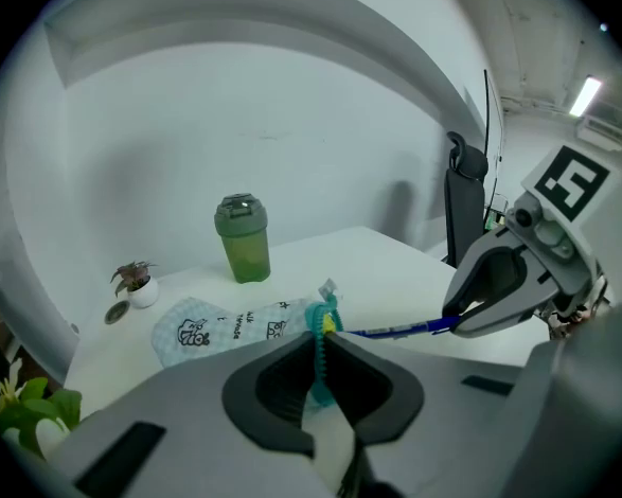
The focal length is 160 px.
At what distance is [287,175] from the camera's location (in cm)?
44.5

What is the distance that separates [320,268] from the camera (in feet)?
1.09

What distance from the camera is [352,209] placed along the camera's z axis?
2.003ft

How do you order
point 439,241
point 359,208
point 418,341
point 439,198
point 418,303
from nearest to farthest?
point 418,341 → point 418,303 → point 359,208 → point 439,198 → point 439,241

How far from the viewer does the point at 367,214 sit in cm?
66.2

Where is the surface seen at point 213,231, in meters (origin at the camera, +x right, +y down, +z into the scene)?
(-0.271, -0.050, 0.407)

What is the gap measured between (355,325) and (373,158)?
61.6 centimetres

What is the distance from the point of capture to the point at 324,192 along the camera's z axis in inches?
20.71

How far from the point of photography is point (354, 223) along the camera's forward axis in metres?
0.65

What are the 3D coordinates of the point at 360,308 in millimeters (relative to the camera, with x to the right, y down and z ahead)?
(76, 93, 230)

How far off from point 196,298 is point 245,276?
0.329ft

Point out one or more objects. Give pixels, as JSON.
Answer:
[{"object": "pencil pouch", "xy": [218, 325]}]

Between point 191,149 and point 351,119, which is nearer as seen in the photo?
point 191,149

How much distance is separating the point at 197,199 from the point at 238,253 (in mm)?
240

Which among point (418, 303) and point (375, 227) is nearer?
point (418, 303)

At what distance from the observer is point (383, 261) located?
0.35 meters

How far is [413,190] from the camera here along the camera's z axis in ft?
2.50

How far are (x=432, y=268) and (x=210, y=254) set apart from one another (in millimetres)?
587
